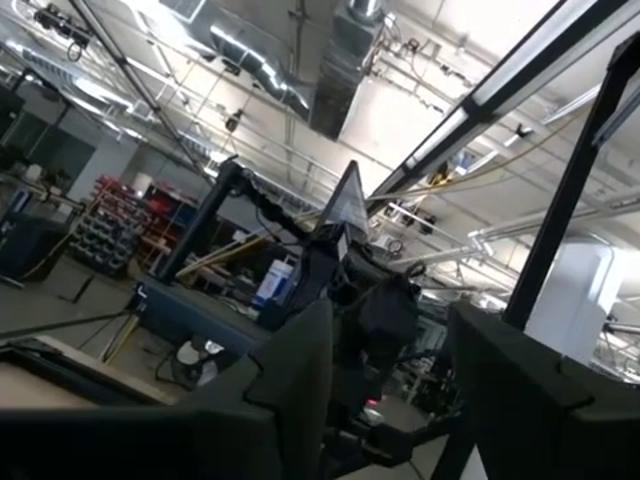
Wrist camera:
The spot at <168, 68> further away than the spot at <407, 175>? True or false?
True
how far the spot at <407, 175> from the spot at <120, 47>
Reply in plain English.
The straight-line distance between the spot at <407, 175> and the spot at <120, 47> is 3.50 metres.
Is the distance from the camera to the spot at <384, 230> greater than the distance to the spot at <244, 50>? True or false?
True
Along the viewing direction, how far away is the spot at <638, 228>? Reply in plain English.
The spot at <638, 228> has a depth from the camera of 3.40 metres.
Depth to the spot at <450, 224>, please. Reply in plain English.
The spot at <450, 224> appears at a camera distance of 4.96 metres.
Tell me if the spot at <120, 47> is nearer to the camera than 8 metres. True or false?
True
